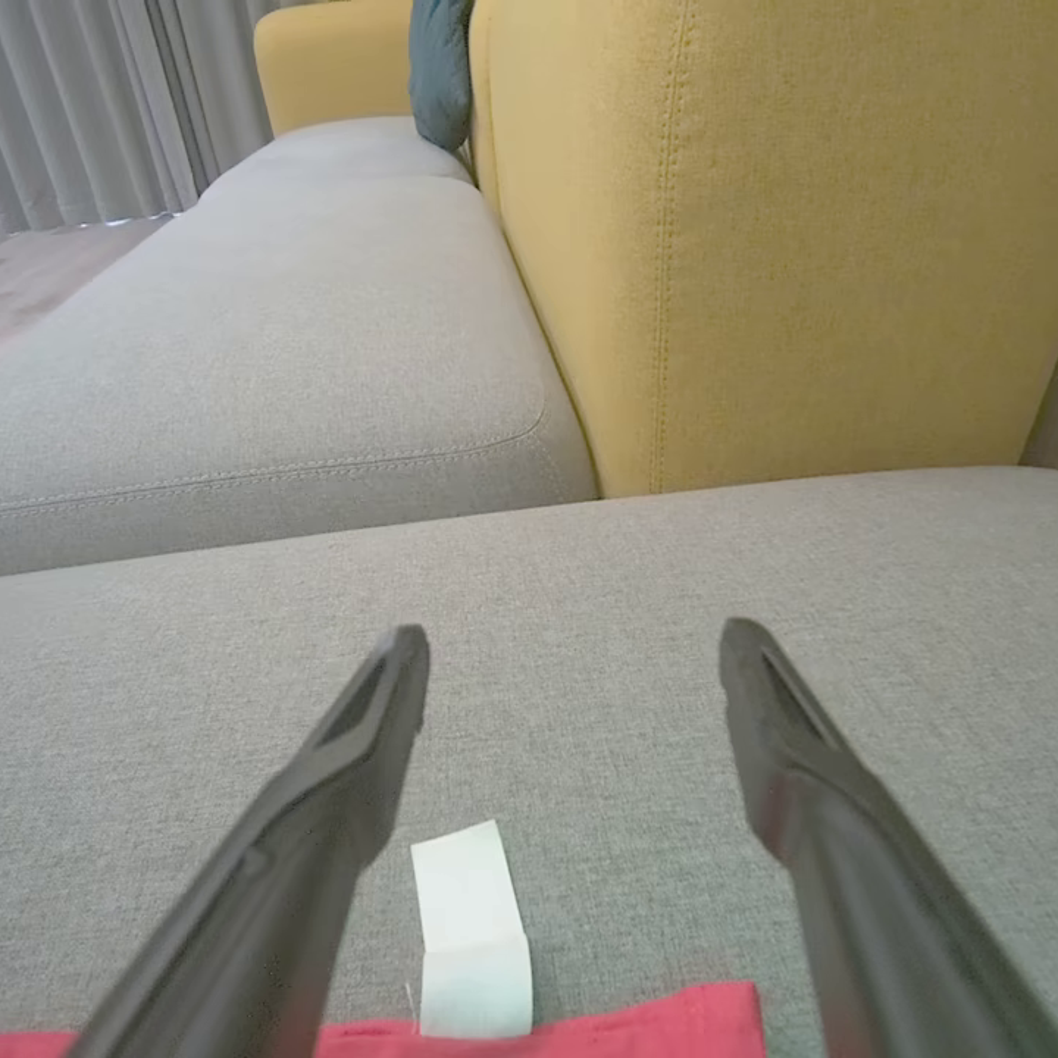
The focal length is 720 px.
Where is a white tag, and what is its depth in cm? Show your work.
Pixel: (468, 925)
Opposite edges: (422, 932), (523, 928)
Size in the image = √((523 - 422)² + (932 - 928)²) = 101 px
Physical size ≈ 2.6 cm
Distance = focal length × physical size / size in the image = 720 × 2.6 / 101 = 18.5 cm
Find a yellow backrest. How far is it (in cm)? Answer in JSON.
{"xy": [800, 221], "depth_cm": 39.6}
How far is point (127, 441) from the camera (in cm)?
51.2
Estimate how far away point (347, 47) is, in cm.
221.6
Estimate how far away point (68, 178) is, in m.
3.003
